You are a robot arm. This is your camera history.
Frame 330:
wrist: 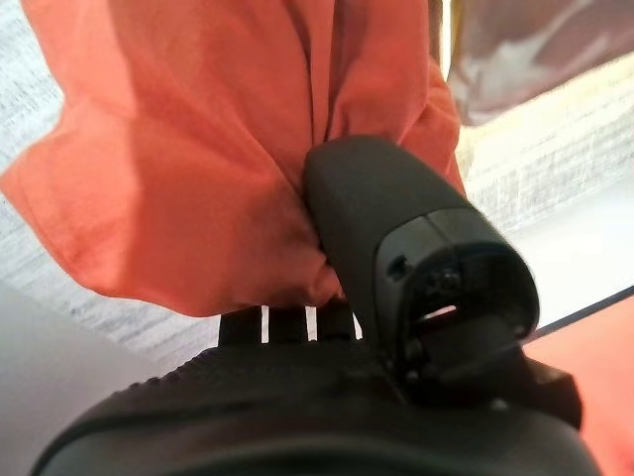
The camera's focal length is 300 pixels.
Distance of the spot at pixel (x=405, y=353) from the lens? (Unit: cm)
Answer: Roughly 5.3 cm.
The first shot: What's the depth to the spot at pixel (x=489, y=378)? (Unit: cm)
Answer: The camera is 4.6 cm from the spot at pixel (x=489, y=378).
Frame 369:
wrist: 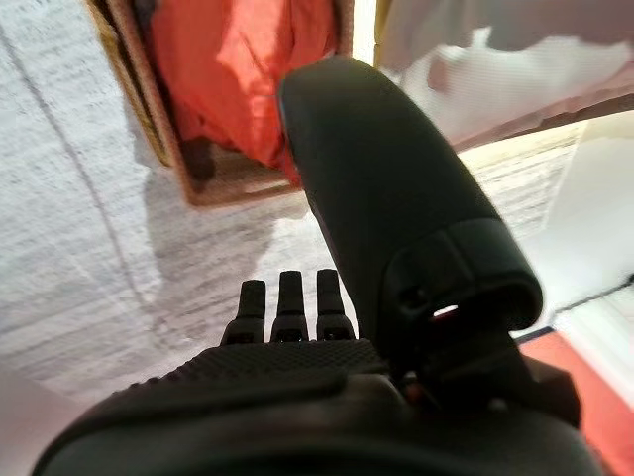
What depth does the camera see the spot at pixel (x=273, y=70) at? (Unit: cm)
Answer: The spot at pixel (x=273, y=70) sits about 46.5 cm away.
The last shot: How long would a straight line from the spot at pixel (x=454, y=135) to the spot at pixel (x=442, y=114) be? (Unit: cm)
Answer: About 4.9 cm apart.
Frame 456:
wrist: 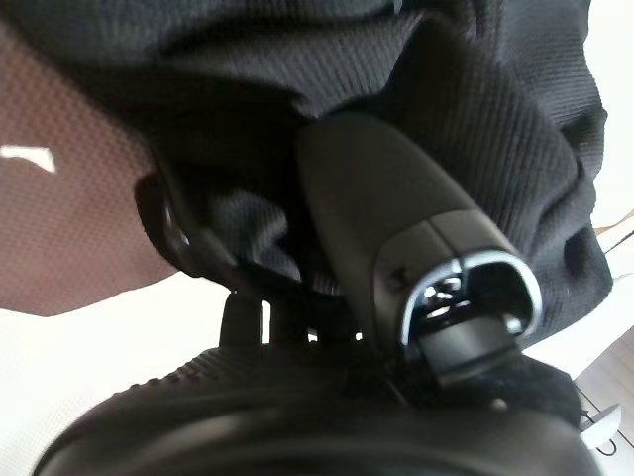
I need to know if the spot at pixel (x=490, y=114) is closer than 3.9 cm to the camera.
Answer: no
